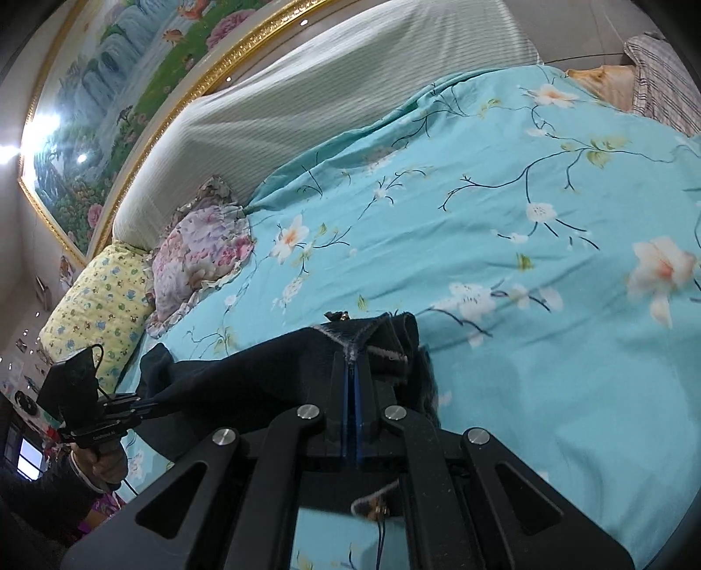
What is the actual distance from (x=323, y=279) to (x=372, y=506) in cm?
26.1

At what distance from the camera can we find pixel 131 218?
657mm

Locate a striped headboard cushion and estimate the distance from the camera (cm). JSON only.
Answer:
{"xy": [328, 97], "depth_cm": 48.8}

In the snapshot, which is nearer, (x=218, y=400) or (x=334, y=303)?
(x=218, y=400)

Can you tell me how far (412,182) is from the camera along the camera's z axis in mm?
331

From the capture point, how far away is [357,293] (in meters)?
0.267

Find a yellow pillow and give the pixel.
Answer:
(96, 298)

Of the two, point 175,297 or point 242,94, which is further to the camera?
point 175,297

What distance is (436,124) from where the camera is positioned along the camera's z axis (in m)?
0.421

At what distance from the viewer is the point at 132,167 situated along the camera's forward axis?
727mm

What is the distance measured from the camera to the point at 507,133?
0.911 ft

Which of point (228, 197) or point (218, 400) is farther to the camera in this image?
point (228, 197)

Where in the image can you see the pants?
[271,368]

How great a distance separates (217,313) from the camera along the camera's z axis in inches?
19.16

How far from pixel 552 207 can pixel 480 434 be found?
8.45 inches

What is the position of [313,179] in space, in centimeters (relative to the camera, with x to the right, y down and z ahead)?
(-7.4, -23.2, 53.2)

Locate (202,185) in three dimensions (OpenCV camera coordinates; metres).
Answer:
(-0.382, -0.271, 0.595)

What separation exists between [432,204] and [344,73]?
1.395 feet

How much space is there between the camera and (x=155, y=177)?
22.57 inches

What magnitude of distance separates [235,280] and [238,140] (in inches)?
13.35
